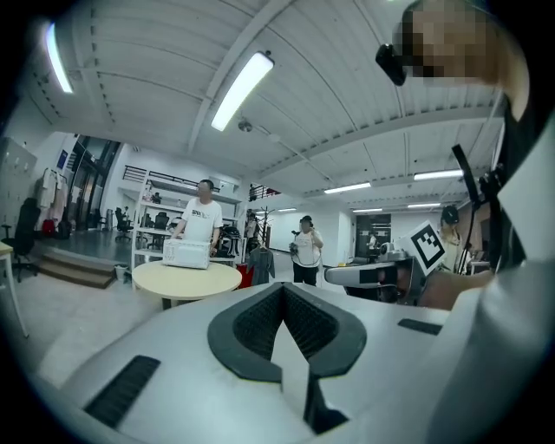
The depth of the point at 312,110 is 1.45 m.
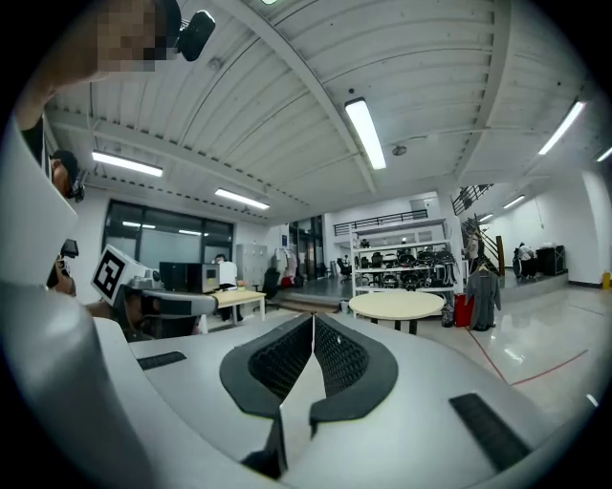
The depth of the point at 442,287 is 1.90 m.
